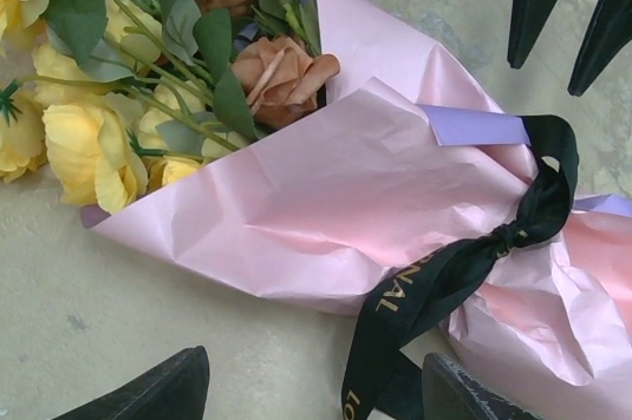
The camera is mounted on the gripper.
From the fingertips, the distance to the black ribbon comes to 87 mm.
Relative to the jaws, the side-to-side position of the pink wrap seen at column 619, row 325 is 132 mm to the right.
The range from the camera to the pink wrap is 226 mm.
